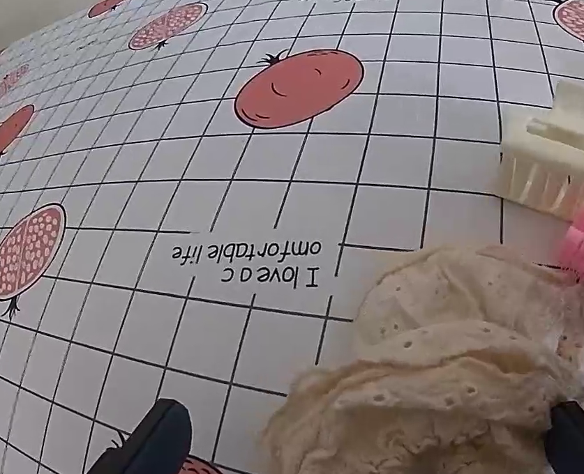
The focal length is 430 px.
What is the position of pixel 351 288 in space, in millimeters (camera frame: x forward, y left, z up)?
(150, -21, -18)

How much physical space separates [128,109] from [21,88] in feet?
0.764

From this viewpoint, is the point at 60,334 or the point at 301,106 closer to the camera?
the point at 60,334

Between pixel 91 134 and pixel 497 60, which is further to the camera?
pixel 91 134

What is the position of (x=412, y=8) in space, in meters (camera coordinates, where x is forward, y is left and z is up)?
(0.242, -0.071, 0.151)

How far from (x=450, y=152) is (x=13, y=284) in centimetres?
24.0

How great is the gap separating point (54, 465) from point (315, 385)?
5.34 inches

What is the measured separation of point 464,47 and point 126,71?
9.39 inches

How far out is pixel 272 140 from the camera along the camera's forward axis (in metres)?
0.203

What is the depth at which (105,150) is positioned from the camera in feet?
0.801

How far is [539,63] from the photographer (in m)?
0.189

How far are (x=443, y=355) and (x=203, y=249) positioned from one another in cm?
11.6

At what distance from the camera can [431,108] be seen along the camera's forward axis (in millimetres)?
188

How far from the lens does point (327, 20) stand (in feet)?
0.835

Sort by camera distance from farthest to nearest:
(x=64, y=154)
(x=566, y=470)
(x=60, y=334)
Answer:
(x=64, y=154) > (x=60, y=334) > (x=566, y=470)

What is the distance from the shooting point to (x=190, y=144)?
220 millimetres

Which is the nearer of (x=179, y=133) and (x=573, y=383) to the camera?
(x=573, y=383)

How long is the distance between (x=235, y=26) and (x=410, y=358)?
0.270 meters

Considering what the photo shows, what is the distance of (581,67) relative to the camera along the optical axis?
0.181 m

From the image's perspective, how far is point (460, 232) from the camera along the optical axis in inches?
5.89

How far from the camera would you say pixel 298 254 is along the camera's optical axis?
0.538ft

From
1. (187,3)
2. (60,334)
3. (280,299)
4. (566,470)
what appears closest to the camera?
(566,470)

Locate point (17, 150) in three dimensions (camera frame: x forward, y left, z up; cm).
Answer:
(29.7, 22.9, 7.6)
